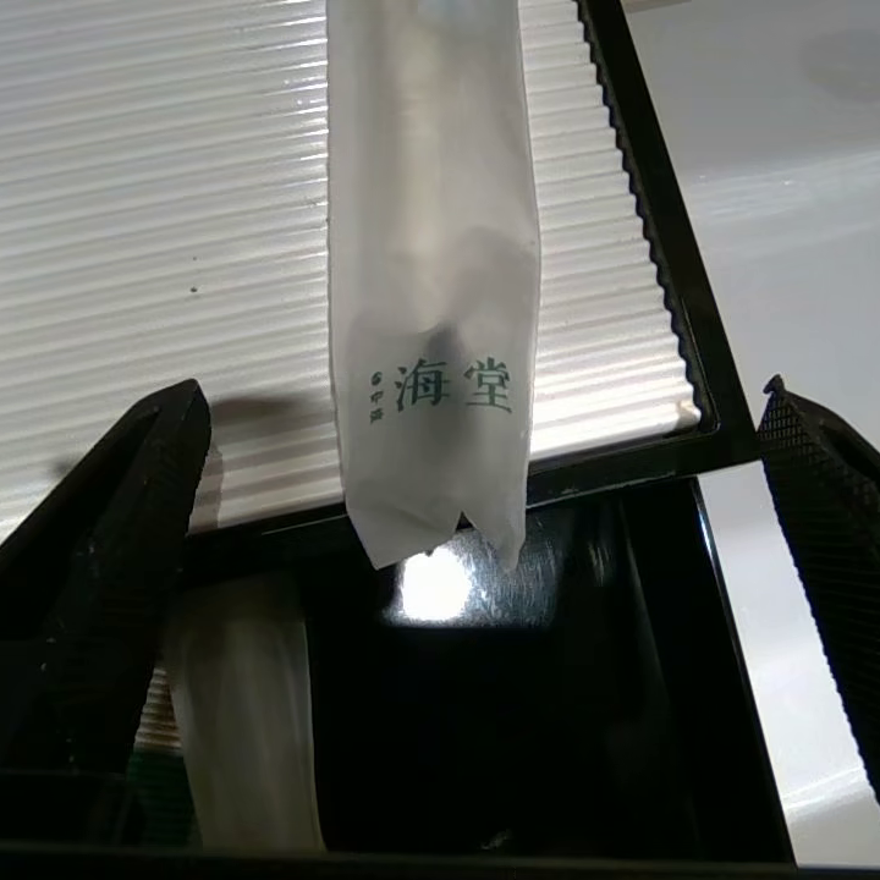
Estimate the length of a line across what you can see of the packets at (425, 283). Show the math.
True size ≈ 3.8 cm
Edges: (329, 284), (539, 283)
Apparent size = √((539 − 329)² + (284 − 283)²) = 210 px
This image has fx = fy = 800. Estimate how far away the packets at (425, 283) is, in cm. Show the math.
Depth = focal length × true size / apparent size = 800 × 3.8 / 210 = 14.5 cm
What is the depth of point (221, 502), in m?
0.14
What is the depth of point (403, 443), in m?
0.12
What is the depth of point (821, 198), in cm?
35.7
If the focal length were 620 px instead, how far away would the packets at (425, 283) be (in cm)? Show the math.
Depth = focal length × true size / apparent size = 620 × 3.8 / 210 = 11.2 cm
